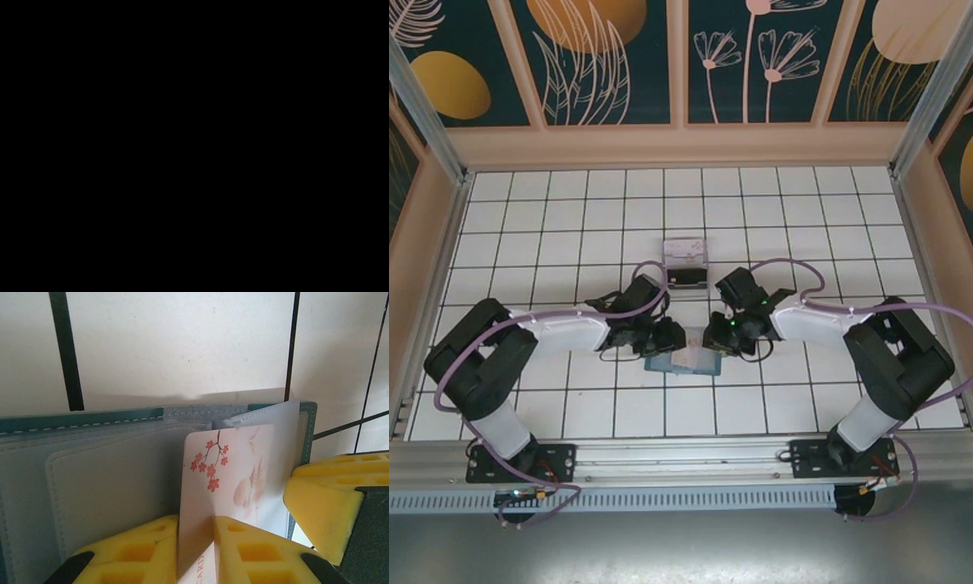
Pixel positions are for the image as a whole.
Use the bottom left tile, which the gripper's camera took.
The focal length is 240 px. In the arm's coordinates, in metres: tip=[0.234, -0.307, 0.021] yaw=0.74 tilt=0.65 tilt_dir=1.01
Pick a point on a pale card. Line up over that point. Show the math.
Pale card: pixel (225, 475)
Where the gripper would land: (196, 526)
Gap right in the picture ≈ 0.011 m
Gap up in the picture ≈ 0.020 m
Picture right, in the arm's axes = (cos(yaw), sin(yaw)) = (cos(0.74), sin(0.74)) = (0.738, 0.674)
Picture up, in the arm's axes = (-sin(yaw), cos(yaw)) = (-0.674, 0.738)
Move = gap right × picture right + gap up × picture up = 0.011 × (0.738, 0.674) + 0.020 × (-0.674, 0.738) = (-0.005, 0.022) m
Target = tip + move = (0.234, -0.307) + (-0.005, 0.022) = (0.229, -0.285) m
Length of the move = √((-0.005)² + 0.022²) = 0.023 m
Lined up before moving (within 0.02 m)? 0.023 ≥ 0.02, so no
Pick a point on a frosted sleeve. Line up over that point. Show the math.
Frosted sleeve: pixel (276, 445)
Where the gripper would land: (196, 526)
Gap right in the picture ≈ 0.051 m
Gap up in the picture ≈ 0.023 m
Picture right, in the arm's axes = (cos(yaw), sin(yaw)) = (cos(0.74), sin(0.74)) = (0.738, 0.674)
Picture up, in the arm's axes = (-sin(yaw), cos(yaw)) = (-0.674, 0.738)
Move = gap right × picture right + gap up × picture up = 0.051 × (0.738, 0.674) + 0.023 × (-0.674, 0.738) = (0.022, 0.051) m
Target = tip + move = (0.234, -0.307) + (0.022, 0.051) = (0.256, -0.256) m
Length of the move = √(0.022² + 0.051²) = 0.056 m
Lined up before moving (within 0.02 m)? 0.056 ≥ 0.02, so no
